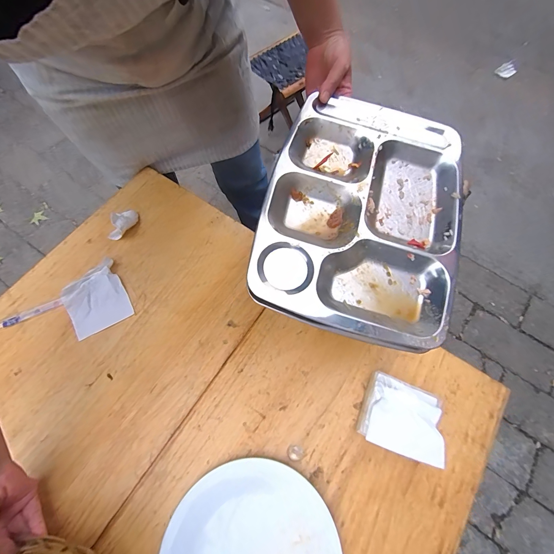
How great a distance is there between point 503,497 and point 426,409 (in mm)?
768

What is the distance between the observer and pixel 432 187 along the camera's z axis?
43.4 centimetres

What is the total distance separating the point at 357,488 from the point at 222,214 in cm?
48.7

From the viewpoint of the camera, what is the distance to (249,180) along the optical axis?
778 millimetres

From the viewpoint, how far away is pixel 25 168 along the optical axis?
51.63 inches

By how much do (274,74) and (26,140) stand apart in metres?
1.191

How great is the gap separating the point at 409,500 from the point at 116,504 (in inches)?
15.33

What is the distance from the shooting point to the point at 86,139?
528mm

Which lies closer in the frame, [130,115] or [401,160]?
[401,160]

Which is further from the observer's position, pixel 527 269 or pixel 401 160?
pixel 527 269

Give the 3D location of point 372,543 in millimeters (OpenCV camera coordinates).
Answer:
(123, 340, 400)

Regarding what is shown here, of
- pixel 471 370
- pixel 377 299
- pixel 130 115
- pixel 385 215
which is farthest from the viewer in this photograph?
pixel 130 115

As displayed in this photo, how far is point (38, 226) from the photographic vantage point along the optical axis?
3.966 ft

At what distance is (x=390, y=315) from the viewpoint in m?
0.367

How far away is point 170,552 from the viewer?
0.387m

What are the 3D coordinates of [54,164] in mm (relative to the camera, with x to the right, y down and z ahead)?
(-1011, -514, 1335)

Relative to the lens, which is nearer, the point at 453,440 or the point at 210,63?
the point at 453,440

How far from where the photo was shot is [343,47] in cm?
42.9

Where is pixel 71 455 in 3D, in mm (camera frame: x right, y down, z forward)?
(-291, 251, 437)

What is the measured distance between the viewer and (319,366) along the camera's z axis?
478 millimetres

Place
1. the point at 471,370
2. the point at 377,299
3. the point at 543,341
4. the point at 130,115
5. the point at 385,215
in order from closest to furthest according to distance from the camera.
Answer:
1. the point at 377,299
2. the point at 385,215
3. the point at 471,370
4. the point at 130,115
5. the point at 543,341

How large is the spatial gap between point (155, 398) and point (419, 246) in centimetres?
44.0

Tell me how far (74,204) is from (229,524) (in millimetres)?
1349
